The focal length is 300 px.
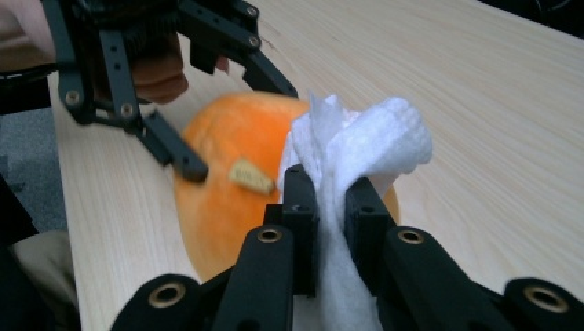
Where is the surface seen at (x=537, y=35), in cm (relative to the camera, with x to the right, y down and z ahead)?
(32.4, -17.1, 39.2)

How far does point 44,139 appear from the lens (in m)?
1.260

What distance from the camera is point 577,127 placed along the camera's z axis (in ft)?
0.916

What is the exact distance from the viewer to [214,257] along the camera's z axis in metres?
0.114

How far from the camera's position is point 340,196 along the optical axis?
89 mm

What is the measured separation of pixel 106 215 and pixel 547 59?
49.3 cm

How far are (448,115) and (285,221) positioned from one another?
0.279 meters

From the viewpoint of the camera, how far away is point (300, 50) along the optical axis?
386 millimetres

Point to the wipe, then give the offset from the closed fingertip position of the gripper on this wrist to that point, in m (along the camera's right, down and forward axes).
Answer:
(358, 148), offset (0.013, -0.012, -0.017)

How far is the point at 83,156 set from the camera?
0.907 feet

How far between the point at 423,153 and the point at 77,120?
0.149m

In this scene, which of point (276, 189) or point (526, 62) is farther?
point (526, 62)

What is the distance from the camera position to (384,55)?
37.0 centimetres

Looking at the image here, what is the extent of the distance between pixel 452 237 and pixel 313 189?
172mm

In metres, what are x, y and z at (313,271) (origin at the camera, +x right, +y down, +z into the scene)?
(0.006, 0.028, 0.079)

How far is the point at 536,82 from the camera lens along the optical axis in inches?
12.87

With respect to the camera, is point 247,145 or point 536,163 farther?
point 536,163

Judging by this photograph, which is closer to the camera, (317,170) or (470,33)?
(317,170)
